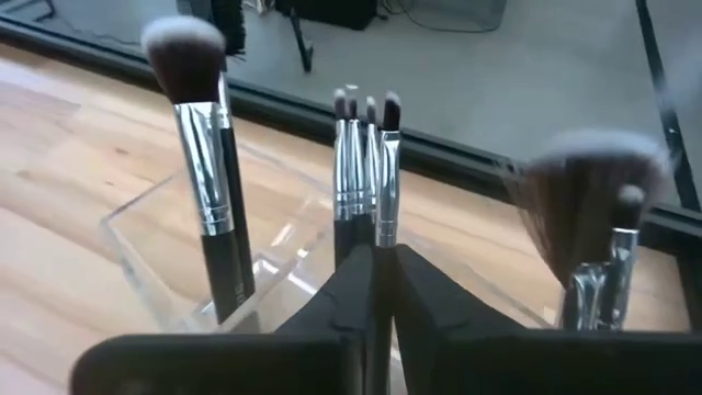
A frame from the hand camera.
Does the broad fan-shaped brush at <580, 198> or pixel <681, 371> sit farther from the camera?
the broad fan-shaped brush at <580, 198>
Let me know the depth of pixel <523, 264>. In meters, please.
0.201 m
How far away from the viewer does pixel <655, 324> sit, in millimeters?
182 mm
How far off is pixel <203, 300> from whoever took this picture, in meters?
0.179 m
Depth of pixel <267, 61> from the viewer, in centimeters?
192.7 cm
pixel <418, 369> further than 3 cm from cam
yes
